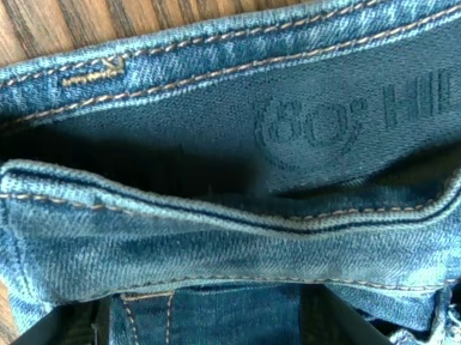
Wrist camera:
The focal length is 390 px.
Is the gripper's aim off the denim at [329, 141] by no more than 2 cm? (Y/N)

N

